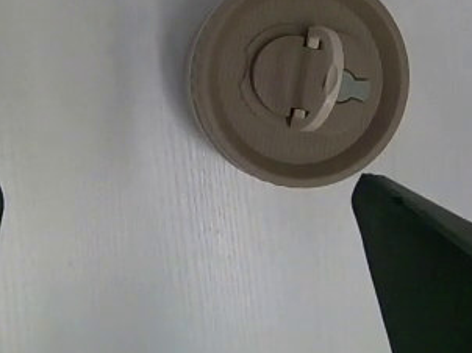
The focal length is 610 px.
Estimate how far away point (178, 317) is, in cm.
37.6
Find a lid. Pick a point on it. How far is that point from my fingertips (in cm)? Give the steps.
Where the fingertips would meet: pixel (182, 191), depth: about 14.9 cm
Lid: pixel (297, 66), depth: about 31.8 cm
Ahead = object depth - fingertip depth = 31.8 - 14.9 = 16.9 cm
Right of the fingertips: about 5.8 cm
Down from the fingertips: about -4.3 cm
Straight-line distance = sqrt(ahead^2 + right^2 + down^2) = sqrt(16.9^2 + 5.8^2 + (-4.3)^2) = 18.4 cm
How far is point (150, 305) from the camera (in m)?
0.373
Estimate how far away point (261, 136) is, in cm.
32.1
